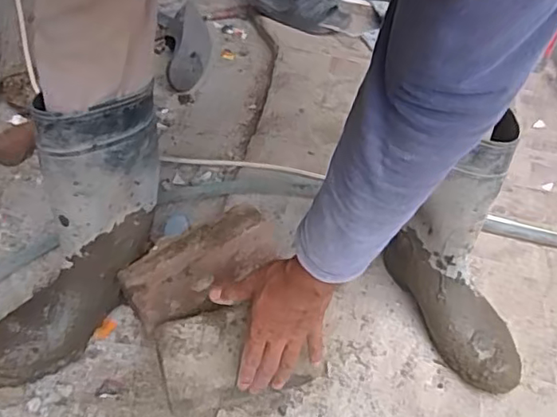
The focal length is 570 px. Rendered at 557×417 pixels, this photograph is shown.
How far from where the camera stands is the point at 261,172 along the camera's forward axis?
1000mm

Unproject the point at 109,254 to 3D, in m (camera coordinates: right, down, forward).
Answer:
(-0.211, 0.057, 0.708)

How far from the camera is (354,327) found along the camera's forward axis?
0.80 meters

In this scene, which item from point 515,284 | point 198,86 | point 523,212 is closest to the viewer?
point 515,284

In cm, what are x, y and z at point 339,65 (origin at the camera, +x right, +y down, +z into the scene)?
(12.9, -30.5, 122.1)

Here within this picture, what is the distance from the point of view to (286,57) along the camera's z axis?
1238 millimetres

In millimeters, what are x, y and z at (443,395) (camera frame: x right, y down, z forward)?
(214, 243, 745)

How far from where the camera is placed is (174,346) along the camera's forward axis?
2.244 feet

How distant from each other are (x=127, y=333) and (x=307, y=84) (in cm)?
65.4

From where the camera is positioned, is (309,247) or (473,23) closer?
(473,23)

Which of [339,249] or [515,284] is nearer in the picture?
[339,249]

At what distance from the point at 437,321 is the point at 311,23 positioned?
80.1 cm

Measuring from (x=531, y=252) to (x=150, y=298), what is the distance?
613 mm

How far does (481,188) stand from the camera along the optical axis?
638mm

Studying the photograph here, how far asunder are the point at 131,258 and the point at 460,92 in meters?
0.50

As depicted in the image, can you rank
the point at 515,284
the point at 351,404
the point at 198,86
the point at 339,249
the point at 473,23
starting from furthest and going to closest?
the point at 198,86 → the point at 515,284 → the point at 351,404 → the point at 339,249 → the point at 473,23

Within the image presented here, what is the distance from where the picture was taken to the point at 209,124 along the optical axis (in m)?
1.14

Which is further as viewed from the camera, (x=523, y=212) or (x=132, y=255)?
(x=523, y=212)

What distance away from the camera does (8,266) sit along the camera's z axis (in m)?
0.83

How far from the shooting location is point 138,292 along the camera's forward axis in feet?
2.29

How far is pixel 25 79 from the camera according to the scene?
1033mm

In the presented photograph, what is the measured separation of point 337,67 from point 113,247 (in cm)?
70.2

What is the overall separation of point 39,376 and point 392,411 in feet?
1.45
